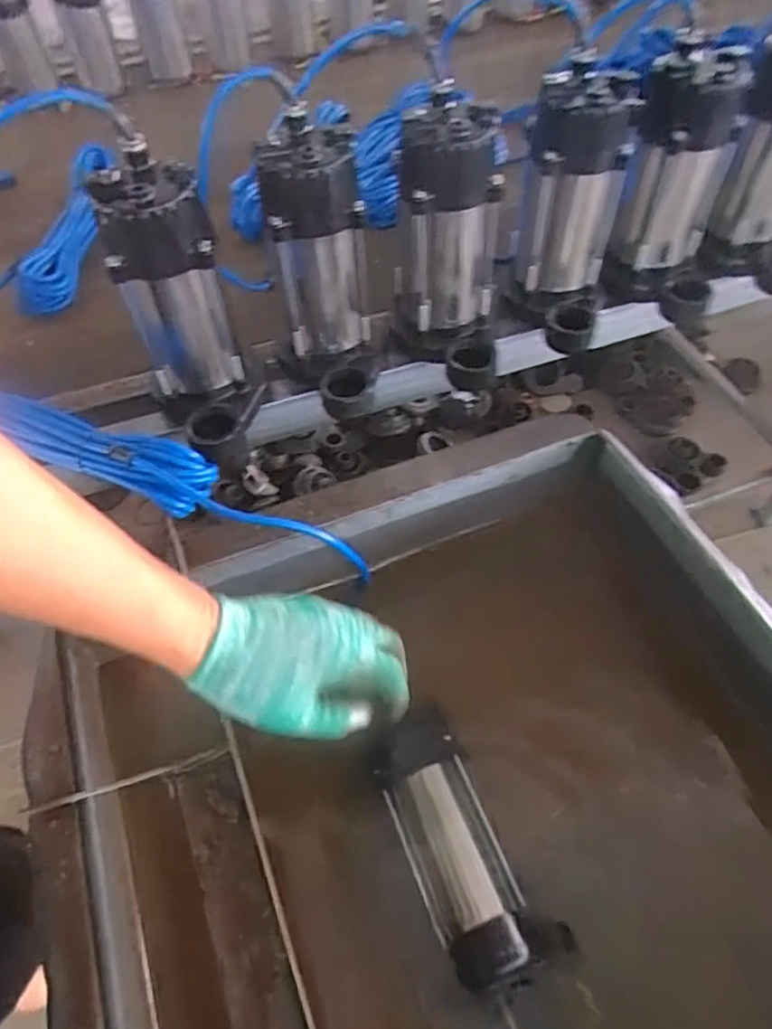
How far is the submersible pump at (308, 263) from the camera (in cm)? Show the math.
Edges: (296, 100), (328, 378)
Physical size ~ 27.3 cm
Size in the image = sqrt((328 - 296)**2 + (378 - 100)**2) = 280 px
Focal length ~ 640 px
Distance from the camera = focal length * physical size / size in the image = 640 * 27.3 / 280 = 62.4 cm
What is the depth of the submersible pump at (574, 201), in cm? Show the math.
Edges: (594, 51), (534, 325)
Physical size ~ 29.5 cm
Size in the image = sqrt((594 - 534)**2 + (325 - 51)**2) = 280 px
Distance from the camera = focal length * physical size / size in the image = 640 * 29.5 / 280 = 67.4 cm
